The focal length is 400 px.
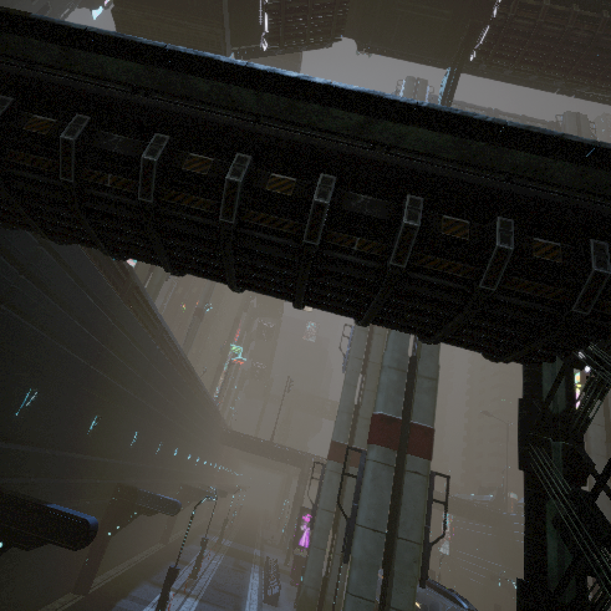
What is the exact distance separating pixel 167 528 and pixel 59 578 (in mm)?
19708

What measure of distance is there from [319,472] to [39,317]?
168ft

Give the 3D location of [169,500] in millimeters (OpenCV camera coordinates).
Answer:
(-7271, 10305, 21513)

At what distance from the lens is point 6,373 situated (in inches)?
435

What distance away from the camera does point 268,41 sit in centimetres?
1881

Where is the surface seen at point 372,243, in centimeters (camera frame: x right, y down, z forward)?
(99, -95, 596)

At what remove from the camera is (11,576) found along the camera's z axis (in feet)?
47.2

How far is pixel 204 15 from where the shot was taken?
1885 cm

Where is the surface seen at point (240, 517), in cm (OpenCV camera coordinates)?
(-1320, 4195, 8179)

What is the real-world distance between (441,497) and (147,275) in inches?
1940

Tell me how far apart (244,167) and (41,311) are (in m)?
9.13

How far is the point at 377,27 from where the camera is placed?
67.1 feet

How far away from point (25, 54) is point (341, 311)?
23.4 ft

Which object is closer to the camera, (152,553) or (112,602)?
(112,602)

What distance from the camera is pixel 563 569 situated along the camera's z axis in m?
7.04

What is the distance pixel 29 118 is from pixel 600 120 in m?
103

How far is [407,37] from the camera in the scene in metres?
20.6

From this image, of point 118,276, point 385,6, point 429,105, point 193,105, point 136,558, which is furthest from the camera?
point 136,558

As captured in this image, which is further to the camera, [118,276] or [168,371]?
[168,371]

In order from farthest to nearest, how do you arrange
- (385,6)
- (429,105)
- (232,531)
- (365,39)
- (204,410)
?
(232,531) → (204,410) → (365,39) → (385,6) → (429,105)

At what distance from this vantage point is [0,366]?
1073cm

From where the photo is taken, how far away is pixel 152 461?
2774cm

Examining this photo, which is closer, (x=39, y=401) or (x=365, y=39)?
(x=39, y=401)
